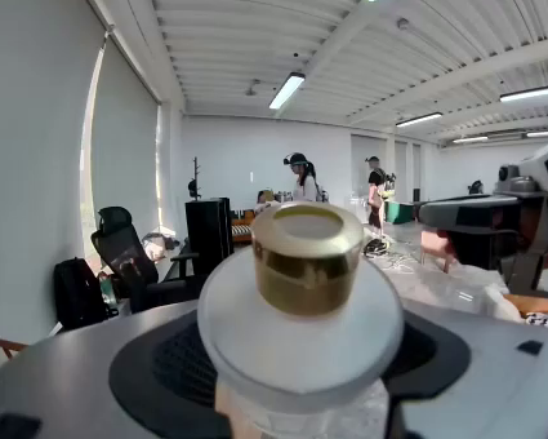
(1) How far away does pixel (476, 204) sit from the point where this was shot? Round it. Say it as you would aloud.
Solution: thirteen centimetres
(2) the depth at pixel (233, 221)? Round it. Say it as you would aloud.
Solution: four hundred thirty-two centimetres
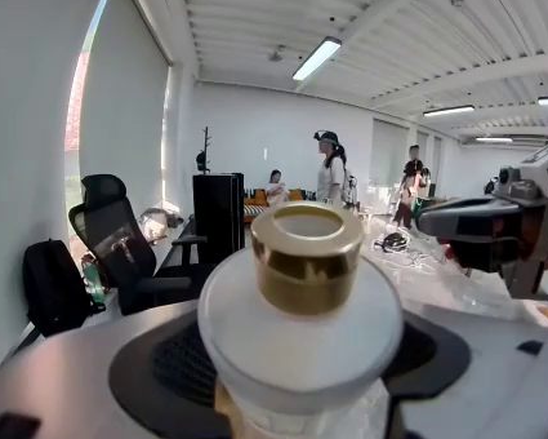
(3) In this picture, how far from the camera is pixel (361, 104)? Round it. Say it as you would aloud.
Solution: three hundred ninety-six centimetres
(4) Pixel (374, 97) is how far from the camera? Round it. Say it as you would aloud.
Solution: three hundred eighty-three centimetres
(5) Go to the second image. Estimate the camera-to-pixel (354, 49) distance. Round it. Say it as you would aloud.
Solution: two hundred twelve centimetres
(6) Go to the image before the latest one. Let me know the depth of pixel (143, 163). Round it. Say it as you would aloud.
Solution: two hundred thirty-seven centimetres
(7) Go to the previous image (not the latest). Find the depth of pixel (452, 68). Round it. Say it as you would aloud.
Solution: one hundred seventy-one centimetres
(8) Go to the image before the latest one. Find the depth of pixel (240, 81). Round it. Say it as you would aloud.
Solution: two hundred ninety centimetres
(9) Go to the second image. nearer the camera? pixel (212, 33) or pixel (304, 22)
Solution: pixel (304, 22)
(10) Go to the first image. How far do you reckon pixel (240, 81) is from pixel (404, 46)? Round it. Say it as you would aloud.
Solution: two hundred sixty centimetres
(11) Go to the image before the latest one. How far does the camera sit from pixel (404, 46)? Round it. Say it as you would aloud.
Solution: one hundred fifty-nine centimetres
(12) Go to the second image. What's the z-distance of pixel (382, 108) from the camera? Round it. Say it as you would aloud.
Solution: four hundred seventeen centimetres
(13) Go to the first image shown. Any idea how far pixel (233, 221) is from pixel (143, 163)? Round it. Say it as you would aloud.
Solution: two hundred twenty-eight centimetres
